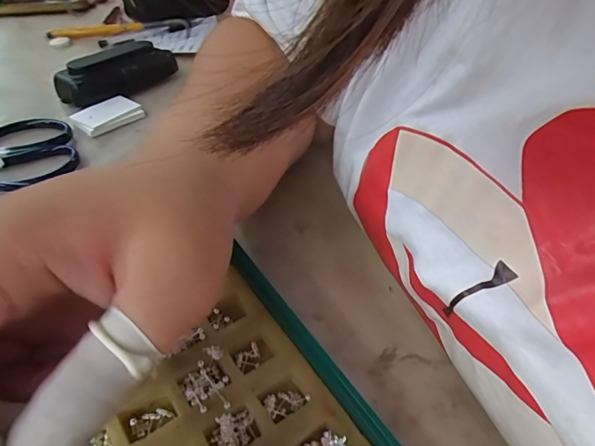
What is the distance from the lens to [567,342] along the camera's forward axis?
13.8 cm

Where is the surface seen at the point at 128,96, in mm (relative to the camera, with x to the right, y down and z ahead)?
(-152, -114, 368)

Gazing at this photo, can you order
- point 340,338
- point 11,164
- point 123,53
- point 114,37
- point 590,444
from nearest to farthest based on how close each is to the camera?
point 590,444, point 340,338, point 11,164, point 123,53, point 114,37

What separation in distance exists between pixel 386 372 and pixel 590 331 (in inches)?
3.91

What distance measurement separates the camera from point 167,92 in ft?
1.296

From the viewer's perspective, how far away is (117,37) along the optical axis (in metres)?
0.452

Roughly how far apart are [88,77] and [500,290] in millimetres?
348

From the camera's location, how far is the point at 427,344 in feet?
0.728

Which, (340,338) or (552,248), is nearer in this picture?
(552,248)

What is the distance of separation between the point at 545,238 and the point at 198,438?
0.512 feet

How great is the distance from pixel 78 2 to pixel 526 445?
24.27 inches

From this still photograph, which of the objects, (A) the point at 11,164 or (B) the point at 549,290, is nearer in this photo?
(B) the point at 549,290

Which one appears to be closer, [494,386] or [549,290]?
[549,290]

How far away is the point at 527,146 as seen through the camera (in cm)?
15.9

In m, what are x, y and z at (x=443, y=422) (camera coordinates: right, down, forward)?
(0.069, 0.095, 0.193)

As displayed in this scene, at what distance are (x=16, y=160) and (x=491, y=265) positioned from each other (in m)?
0.315

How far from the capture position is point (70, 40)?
44.1 cm

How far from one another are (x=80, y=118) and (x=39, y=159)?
0.173 ft

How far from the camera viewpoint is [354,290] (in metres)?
0.243

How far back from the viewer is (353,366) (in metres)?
0.209

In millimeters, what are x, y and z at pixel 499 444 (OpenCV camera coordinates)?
(94, 103, 189)

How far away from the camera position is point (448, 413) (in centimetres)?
19.7

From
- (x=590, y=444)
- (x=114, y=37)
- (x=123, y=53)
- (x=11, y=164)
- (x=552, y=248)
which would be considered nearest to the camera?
(x=590, y=444)
